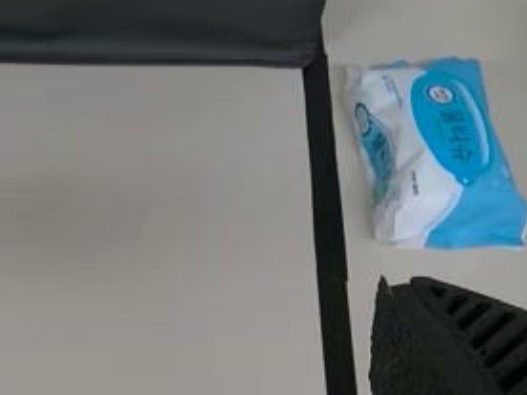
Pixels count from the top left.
How long is the wipes pack (mm)? Reply in plain English.

116 millimetres.

Quick one: is the wipes pack under 40 millimetres wide? Reply YES or NO.

NO.

How far into the scene is the wipes pack, counting from the camera (mm)? Reply in plain English.

It's roughly 439 millimetres from the lens.

